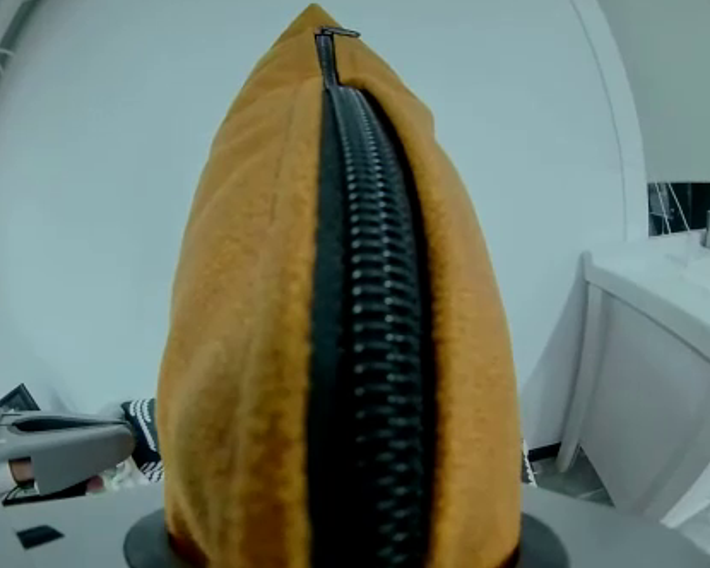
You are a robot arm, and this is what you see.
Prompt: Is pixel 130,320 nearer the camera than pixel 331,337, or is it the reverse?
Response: pixel 331,337

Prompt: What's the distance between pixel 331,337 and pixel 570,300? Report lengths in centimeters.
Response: 77.2

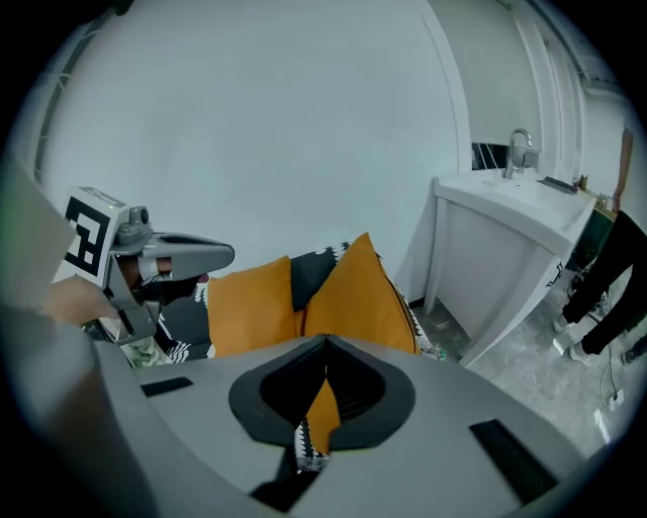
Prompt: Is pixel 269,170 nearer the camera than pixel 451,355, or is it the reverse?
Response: pixel 269,170

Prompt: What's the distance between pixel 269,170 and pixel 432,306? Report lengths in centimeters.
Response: 111.3

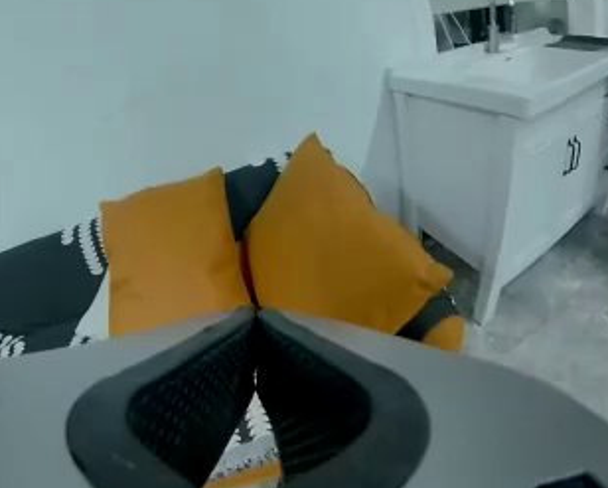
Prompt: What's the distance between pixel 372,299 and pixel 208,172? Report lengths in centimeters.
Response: 57.6

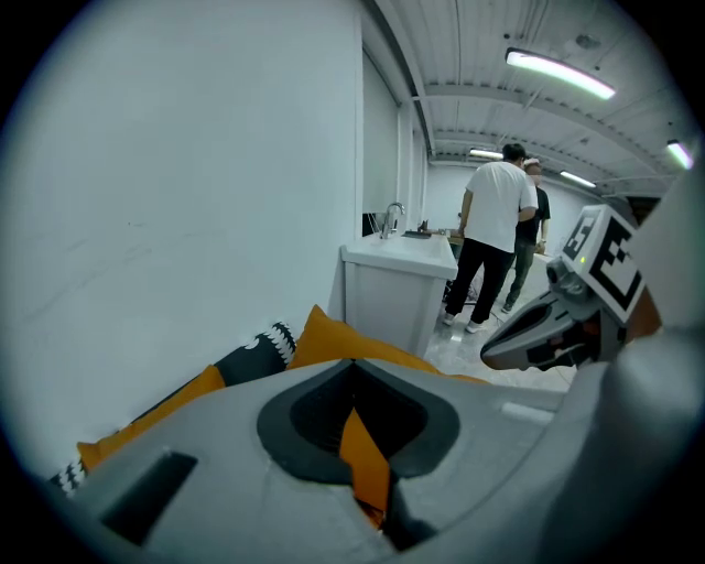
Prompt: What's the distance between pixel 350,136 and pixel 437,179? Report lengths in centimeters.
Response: 466.2

